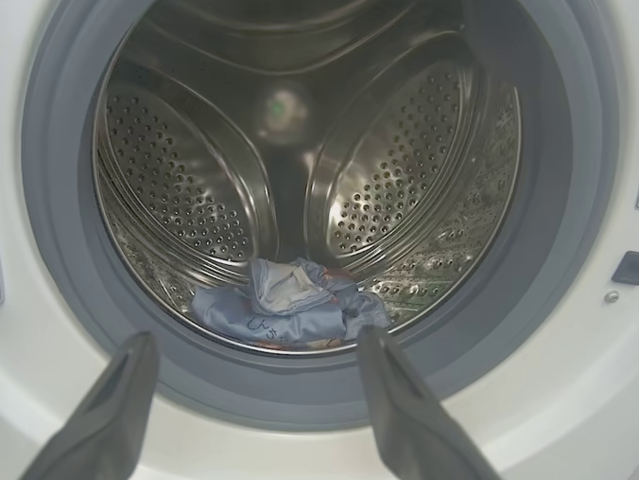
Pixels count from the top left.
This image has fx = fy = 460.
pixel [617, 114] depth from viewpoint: 0.263m
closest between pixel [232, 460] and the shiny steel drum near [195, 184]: pixel [232, 460]
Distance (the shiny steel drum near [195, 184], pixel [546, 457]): 0.484m
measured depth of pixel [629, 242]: 0.298m
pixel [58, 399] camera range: 0.287m
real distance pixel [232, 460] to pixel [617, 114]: 0.332m
